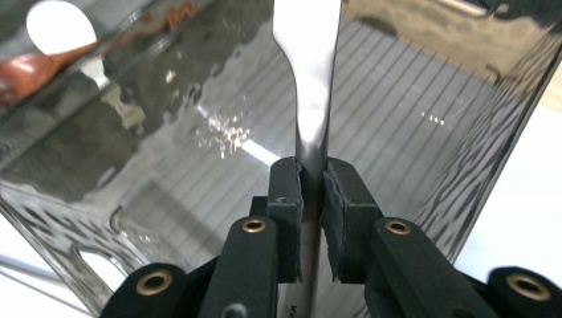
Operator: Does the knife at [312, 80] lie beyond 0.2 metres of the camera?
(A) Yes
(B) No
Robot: B
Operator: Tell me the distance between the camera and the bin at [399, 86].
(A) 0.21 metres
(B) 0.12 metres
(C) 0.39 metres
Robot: A
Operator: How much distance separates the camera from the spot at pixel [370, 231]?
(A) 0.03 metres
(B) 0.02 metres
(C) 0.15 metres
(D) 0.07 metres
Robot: D
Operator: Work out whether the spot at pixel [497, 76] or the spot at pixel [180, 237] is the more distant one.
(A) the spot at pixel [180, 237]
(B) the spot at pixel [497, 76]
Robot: B
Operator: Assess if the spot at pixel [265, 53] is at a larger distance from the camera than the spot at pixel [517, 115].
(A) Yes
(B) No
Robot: A
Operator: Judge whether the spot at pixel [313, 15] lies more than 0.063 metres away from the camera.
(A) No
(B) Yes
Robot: B
